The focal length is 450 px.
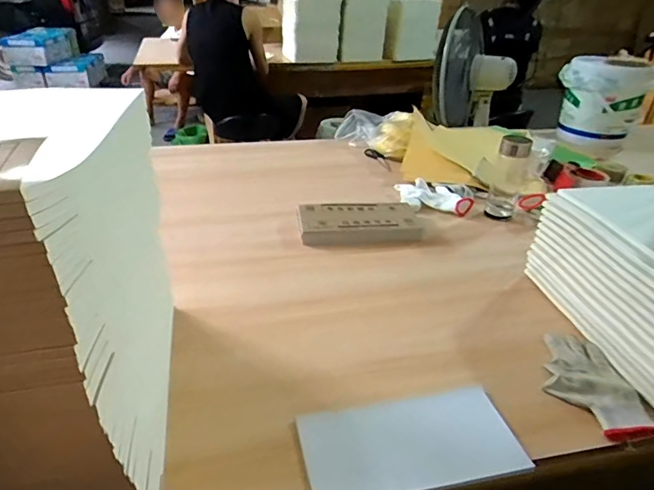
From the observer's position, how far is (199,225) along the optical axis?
1036mm

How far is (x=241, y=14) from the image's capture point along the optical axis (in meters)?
2.250

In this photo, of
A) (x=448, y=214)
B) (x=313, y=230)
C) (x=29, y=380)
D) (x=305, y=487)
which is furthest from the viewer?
(x=448, y=214)

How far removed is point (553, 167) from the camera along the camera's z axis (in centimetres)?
126.4

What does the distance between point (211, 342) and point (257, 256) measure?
0.264 m

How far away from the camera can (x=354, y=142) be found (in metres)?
1.501

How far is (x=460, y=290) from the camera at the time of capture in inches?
33.56

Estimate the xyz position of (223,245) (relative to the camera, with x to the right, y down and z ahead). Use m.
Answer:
(-0.225, 0.002, 0.968)

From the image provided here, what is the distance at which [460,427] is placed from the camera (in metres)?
0.583

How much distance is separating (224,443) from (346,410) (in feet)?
0.535

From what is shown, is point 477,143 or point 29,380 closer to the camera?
point 29,380

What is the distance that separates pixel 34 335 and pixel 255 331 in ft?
1.440

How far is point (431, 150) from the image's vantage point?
126.6 cm

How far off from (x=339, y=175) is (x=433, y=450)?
0.868 metres

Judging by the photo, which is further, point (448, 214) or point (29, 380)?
point (448, 214)

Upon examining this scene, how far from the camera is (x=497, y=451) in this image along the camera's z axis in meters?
0.556

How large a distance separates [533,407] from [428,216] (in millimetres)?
544

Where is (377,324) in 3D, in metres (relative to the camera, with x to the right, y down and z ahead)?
(0.084, 0.135, 0.768)

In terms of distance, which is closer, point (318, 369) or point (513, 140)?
point (318, 369)

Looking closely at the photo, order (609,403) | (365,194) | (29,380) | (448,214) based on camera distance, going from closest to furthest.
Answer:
1. (29,380)
2. (609,403)
3. (448,214)
4. (365,194)

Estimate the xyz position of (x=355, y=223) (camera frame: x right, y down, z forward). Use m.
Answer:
(0.060, -0.046, 0.971)

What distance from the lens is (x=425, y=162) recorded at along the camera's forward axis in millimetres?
1306

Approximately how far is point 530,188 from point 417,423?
2.952 ft
